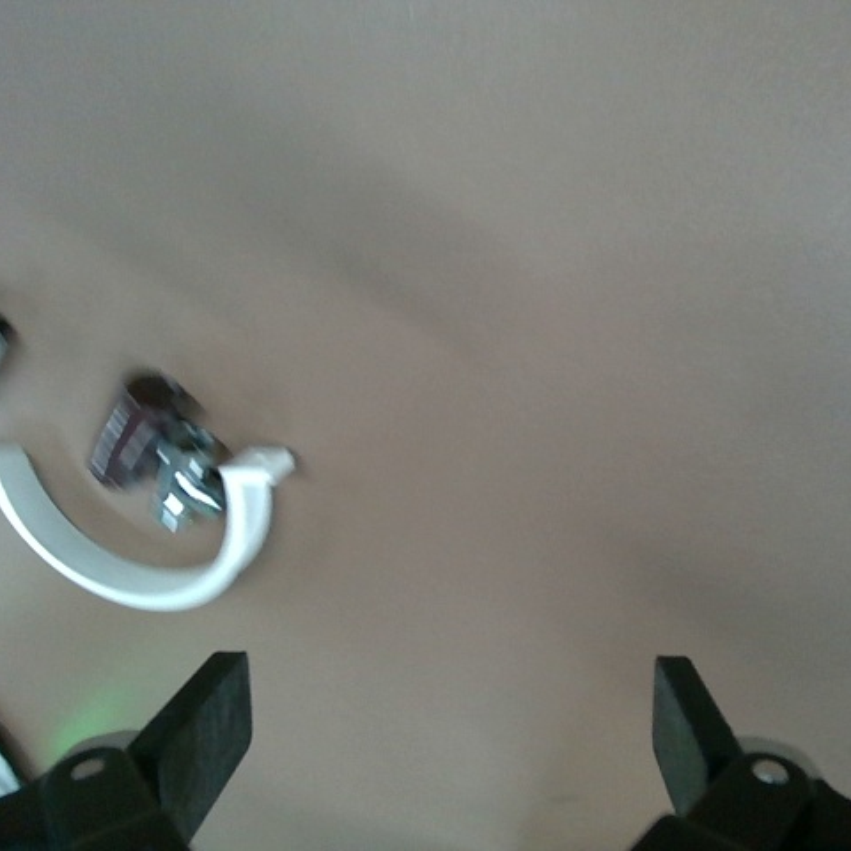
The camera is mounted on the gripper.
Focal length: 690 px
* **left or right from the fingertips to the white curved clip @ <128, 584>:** left
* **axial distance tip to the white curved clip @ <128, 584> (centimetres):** 23.2
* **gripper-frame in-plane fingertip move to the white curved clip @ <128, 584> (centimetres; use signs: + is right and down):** [-20.5, 4.7]
